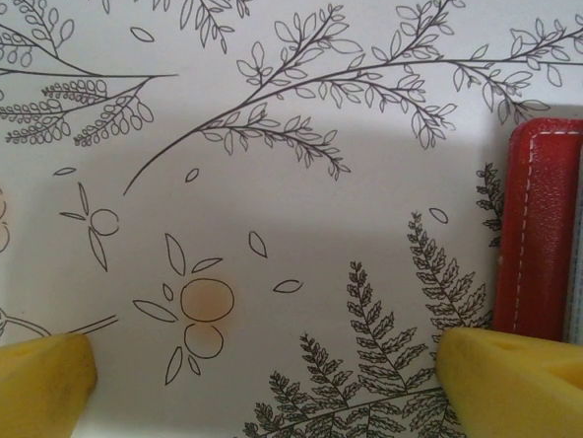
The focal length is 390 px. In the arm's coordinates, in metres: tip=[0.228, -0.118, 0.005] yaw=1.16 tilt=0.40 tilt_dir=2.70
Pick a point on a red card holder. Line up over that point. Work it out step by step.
Red card holder: pixel (542, 179)
Where the gripper would land: (278, 342)
Offset right in the image ~ 0.058 m
Offset up in the image ~ 0.039 m
Image right, in the arm's axes = (cos(yaw), sin(yaw)) = (cos(1.16), sin(1.16)) = (0.399, 0.917)
Image up, in the arm's axes = (-sin(yaw), cos(yaw)) = (-0.917, 0.399)
Move = offset right * image right + offset up * image up = 0.058 * (0.399, 0.917) + 0.039 * (-0.917, 0.399) = (-0.013, 0.069) m
Goal = tip + move = (0.228, -0.118) + (-0.013, 0.069) = (0.215, -0.049) m
Distance to move = sqrt((-0.013)**2 + 0.069**2) = 0.070 m
Lined up before moving (within 0.02 m)? 0.070 >= 0.02, so no
